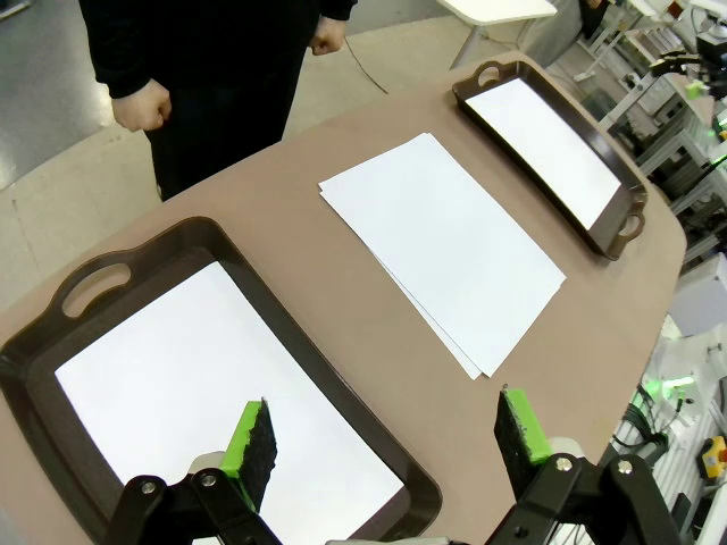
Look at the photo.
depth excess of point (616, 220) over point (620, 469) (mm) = 553
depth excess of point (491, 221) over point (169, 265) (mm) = 153
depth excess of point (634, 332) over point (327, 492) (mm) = 206
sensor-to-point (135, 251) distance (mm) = 368
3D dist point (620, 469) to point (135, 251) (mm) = 416
